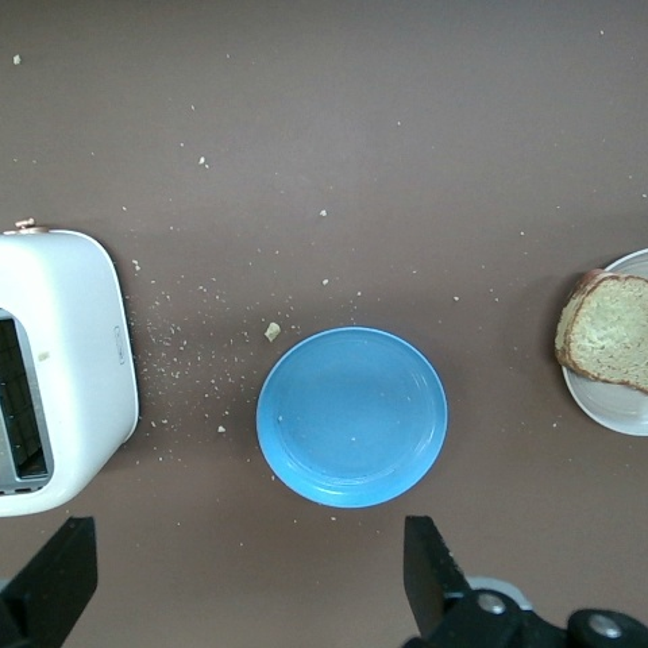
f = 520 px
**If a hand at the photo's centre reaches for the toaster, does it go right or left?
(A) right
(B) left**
B

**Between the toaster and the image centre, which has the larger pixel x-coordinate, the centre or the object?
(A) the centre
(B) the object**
A

